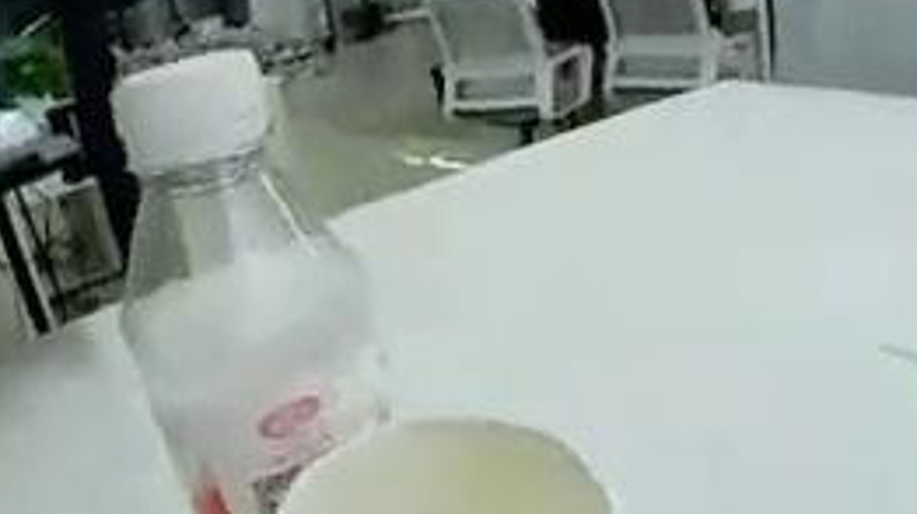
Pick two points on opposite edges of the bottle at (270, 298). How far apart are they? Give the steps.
Actual size ~ 5.4 cm
Opposite edges: (130, 352), (359, 264)
Apparent size = sqrt((359 - 130)**2 + (352 - 264)**2) = 245 px
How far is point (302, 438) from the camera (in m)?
0.15
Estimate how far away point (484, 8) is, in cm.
291.7
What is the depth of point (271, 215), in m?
0.15
